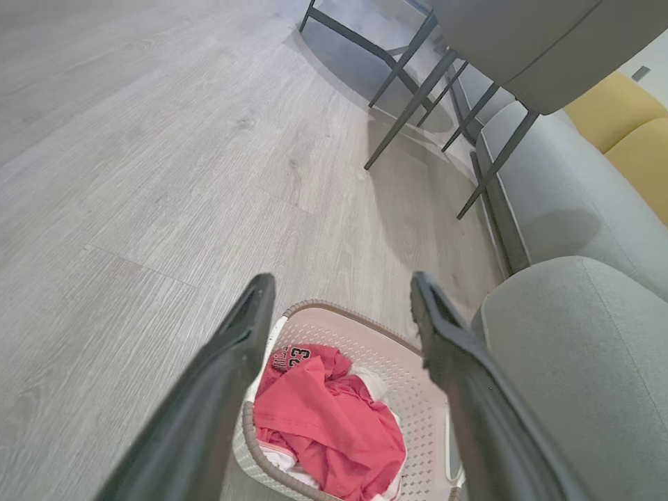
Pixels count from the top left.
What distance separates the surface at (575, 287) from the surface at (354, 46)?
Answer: 1.677 m
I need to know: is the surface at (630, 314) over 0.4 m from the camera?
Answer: yes
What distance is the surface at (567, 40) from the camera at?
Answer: 0.723 m
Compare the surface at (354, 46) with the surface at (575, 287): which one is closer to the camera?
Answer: the surface at (575, 287)
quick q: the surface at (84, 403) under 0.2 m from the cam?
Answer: no
